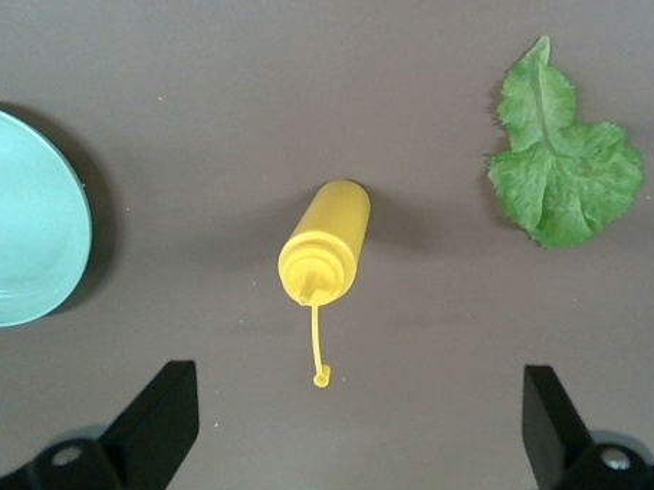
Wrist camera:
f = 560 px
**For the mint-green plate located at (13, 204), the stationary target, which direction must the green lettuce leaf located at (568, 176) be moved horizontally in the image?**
left

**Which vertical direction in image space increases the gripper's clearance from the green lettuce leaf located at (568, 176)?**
down

